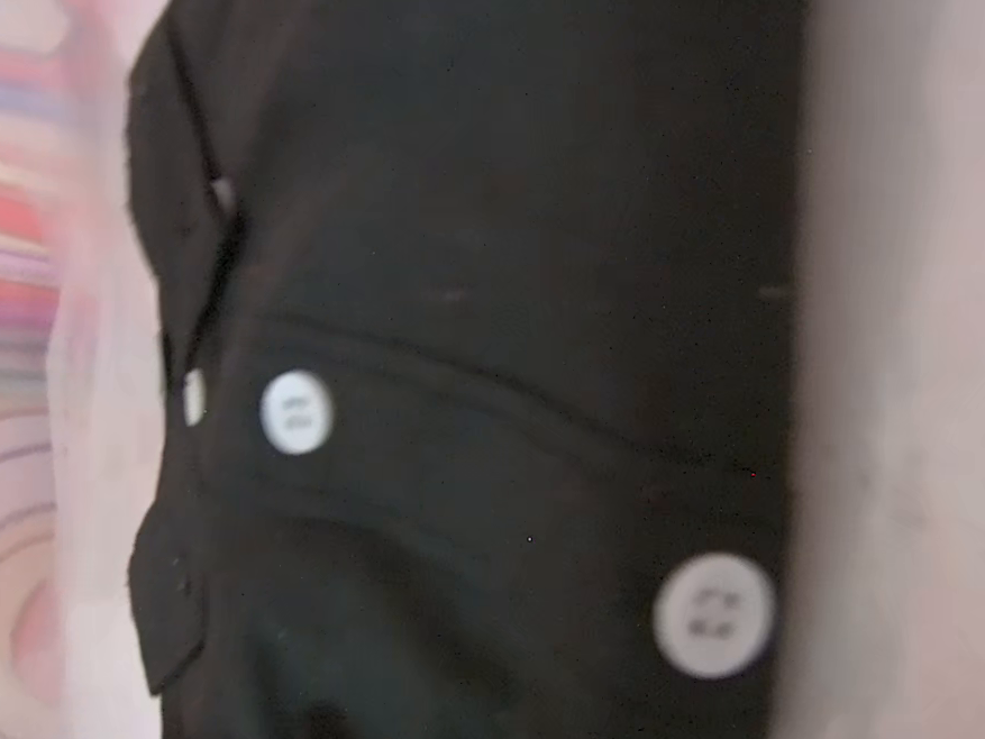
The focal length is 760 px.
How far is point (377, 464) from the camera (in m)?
0.099
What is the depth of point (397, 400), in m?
0.096
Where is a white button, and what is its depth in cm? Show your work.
Pixel: (713, 619)
Endpoints: (714, 554), (714, 678)
Span in the image = 678 - 554 = 124 px
True span ≈ 1.3 cm
Depth = focal length × true span / span in the image = 760 × 1.3 / 124 = 8.0 cm
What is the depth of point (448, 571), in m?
0.094
